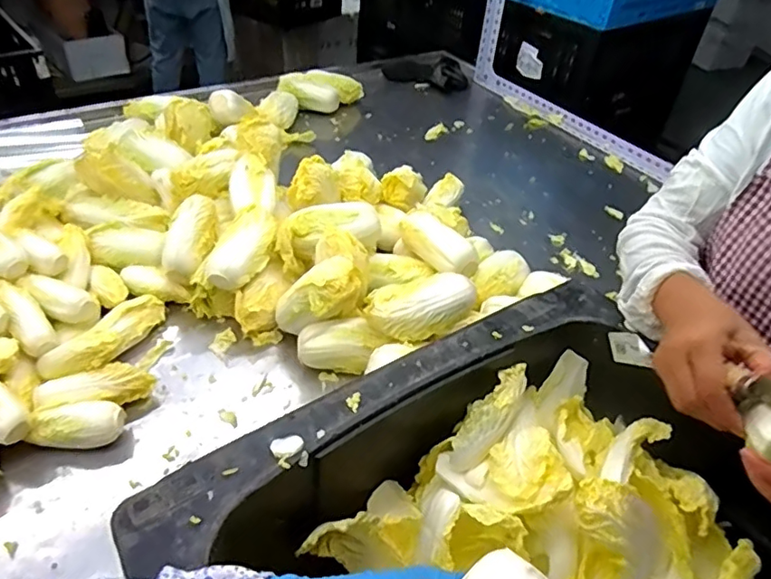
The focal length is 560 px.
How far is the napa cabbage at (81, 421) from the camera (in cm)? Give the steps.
Opposite edges: (30, 425), (124, 425)
Physical size ~ 10.7 cm
Size in the image = 124 - 30 = 94 px
Depth = focal length * physical size / size in the image = 560 * 10.7 / 94 = 63.7 cm
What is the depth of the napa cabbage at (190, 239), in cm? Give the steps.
Opposite edges: (206, 196), (175, 281)
Physical size ~ 13.1 cm
Size in the image = sqrt((206 - 175)**2 + (281 - 196)**2) = 90 px
Depth = focal length * physical size / size in the image = 560 * 13.1 / 90 = 81.5 cm
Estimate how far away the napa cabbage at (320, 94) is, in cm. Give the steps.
Opposite edges: (278, 81), (363, 97)
Physical size ~ 21.0 cm
Size in the image = sqrt((363 - 278)**2 + (97 - 81)**2) = 86 px
Depth = focal length * physical size / size in the image = 560 * 21.0 / 86 = 136.7 cm
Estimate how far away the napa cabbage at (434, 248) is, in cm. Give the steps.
Opposite edges: (402, 219), (475, 271)
Physical size ~ 13.6 cm
Size in the image = sqrt((475 - 402)**2 + (271 - 219)**2) = 90 px
Depth = focal length * physical size / size in the image = 560 * 13.6 / 90 = 84.6 cm
